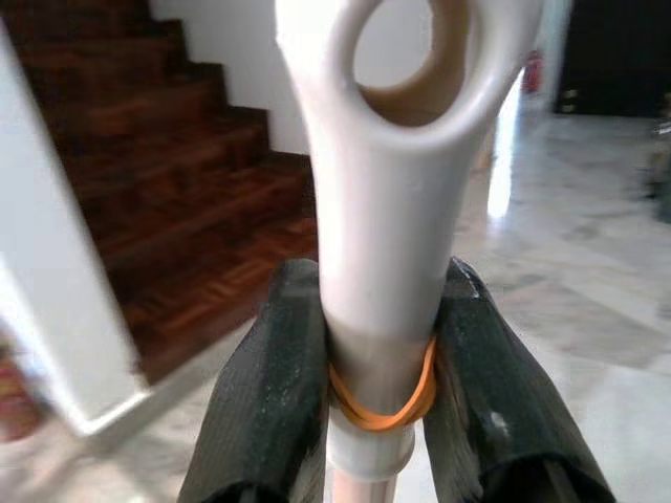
> distance from camera to the spot at (76,357)? Use centimetres.
86.0 centimeters
> Which sits in front relative to the camera, the spot at (444,323) or the spot at (19,460)?
the spot at (444,323)
> If I drew a straight line from the spot at (343,334) to the spot at (23,343), how long would it be? Use centimetres.
104.8 centimeters
> distance camera the spot at (344,351)
Use centimetres.
7.0 centimeters
> For the spot at (169,455) and the spot at (343,334), how much farther from the camera is the first? Use centimetres.
87.3 centimeters
> What distance is the spot at (23,343) from the camera at? Use centimetres.
87.2 centimeters
